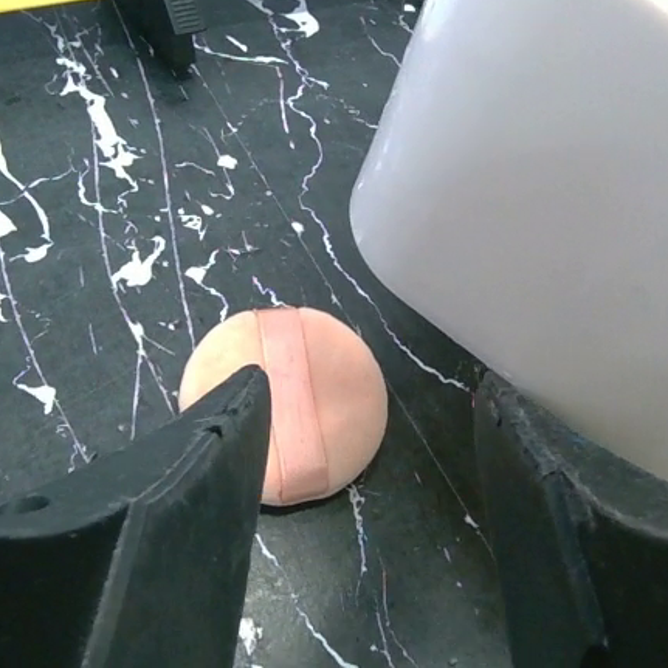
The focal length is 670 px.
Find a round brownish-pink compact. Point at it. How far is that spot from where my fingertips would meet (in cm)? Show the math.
Where the fingertips would meet: at (370, 382), depth ≈ 14.9 cm
Round brownish-pink compact: at (313, 357), depth ≈ 19.5 cm
Ahead = object depth - fingertip depth = 19.5 - 14.9 = 4.6 cm
Right of the fingertips ≈ -1.7 cm
Down from the fingertips ≈ -0.2 cm
Straight-line distance = sqrt(ahead^2 + right^2 + down^2) = sqrt(4.6^2 + (-1.7)^2 + (-0.2)^2) = 4.9 cm
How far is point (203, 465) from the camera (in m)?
0.090
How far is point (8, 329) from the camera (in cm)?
18.8
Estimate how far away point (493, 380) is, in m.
0.132
